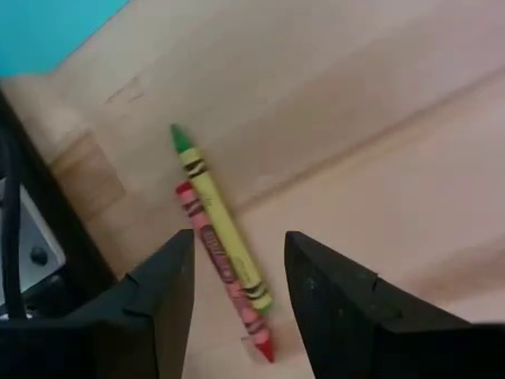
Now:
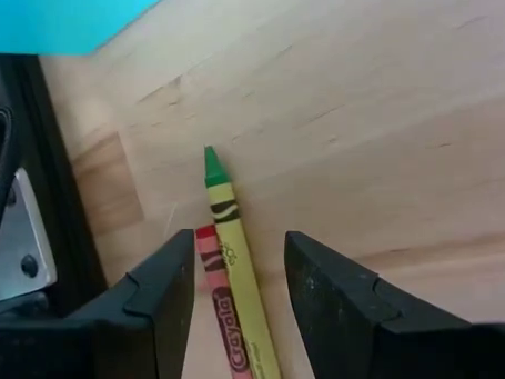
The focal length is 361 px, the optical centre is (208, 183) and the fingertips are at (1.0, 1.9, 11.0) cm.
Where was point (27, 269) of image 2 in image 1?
[37, 259]
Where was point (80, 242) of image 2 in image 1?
[75, 228]
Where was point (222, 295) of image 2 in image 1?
[206, 230]
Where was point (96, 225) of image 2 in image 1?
[84, 211]
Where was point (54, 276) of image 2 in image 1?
[64, 258]
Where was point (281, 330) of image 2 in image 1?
[256, 241]
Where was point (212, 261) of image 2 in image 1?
[194, 208]
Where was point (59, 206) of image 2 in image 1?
[51, 202]
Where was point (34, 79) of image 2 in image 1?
out of view
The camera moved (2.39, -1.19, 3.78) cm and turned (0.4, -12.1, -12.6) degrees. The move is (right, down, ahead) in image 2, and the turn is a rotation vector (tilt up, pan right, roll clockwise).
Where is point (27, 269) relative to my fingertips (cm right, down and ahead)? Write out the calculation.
Same point in image 1: (37, 259)
Lens distortion: small
With the camera's turn undone = (37, 259) rotated by (-0.4, 12.1, 12.6) degrees = (111, 228)
Parallax in x = 111 - 27 = 84 px
Pixels from centre = 111 - 208 = -97 px
Depth = (focal length * move right - pixels from centre * move ahead) / parallax = (361 * 2.39 - (-97) * 3.78) / 84 = (862.79 - (-366.66)) / 84 = 1229.45 / 84 = 14.6 cm
Right of the camera = (x - centre x) * depth / focal length = (27 - 208) * 14.6 / 361 = -7.3 cm
Down from the camera = (y - centre y) * depth / focal length = (269 - 183) * 14.6 / 361 = 3.5 cm
Offset = (right, down, depth) - fingertips = (-7.3, 3.5, 14.6) - (1.0, 1.9, 11.0) = (-8.3, 1.6, 3.6) cm
Between the fingers? no
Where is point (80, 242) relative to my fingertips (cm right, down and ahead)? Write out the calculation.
Same point in image 1: (75, 228)
Lens distortion: small
With the camera's turn undone = (75, 228) rotated by (-0.4, 12.1, 12.6) degrees = (149, 208)
Parallax in x = 149 - 80 = 69 px
Pixels from centre = 149 - 208 = -59 px
Depth = (focal length * move right - pixels from centre * move ahead) / parallax = (361 * 2.39 - (-59) * 3.78) / 69 = (862.79 - (-223.02)) / 69 = 1085.81 / 69 = 15.7 cm
Right of the camera = (x - centre x) * depth / focal length = (80 - 208) * 15.7 / 361 = -5.6 cm
Down from the camera = (y - centre y) * depth / focal length = (242 - 183) * 15.7 / 361 = 2.6 cm
Offset = (right, down, depth) - fingertips = (-5.6, 2.6, 15.7) - (1.0, 1.9, 11.0) = (-6.6, 0.7, 4.7) cm
Between the fingers? no
